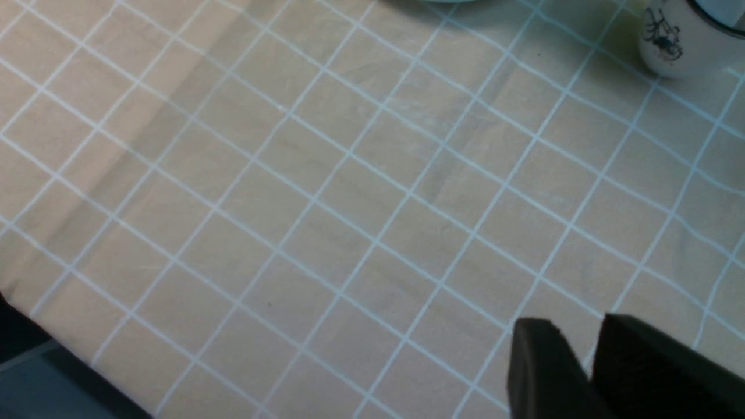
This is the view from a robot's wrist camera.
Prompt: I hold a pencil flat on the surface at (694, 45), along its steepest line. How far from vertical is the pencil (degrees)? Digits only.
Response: 6

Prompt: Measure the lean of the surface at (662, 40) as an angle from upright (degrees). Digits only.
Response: 10

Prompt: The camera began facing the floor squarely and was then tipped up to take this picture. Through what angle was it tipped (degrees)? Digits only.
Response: 14

